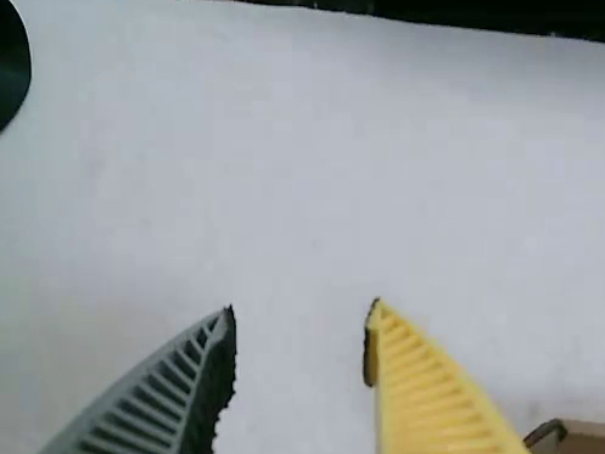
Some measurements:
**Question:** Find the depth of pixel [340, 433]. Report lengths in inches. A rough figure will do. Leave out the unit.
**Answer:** 10

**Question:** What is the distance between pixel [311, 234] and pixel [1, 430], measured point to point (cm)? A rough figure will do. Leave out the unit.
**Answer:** 17

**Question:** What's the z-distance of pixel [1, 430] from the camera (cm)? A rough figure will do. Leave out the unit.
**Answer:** 24

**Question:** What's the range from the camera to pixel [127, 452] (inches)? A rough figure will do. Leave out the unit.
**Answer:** 3

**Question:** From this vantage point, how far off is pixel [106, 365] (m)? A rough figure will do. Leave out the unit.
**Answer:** 0.26

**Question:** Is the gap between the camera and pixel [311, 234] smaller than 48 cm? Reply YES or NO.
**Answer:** YES

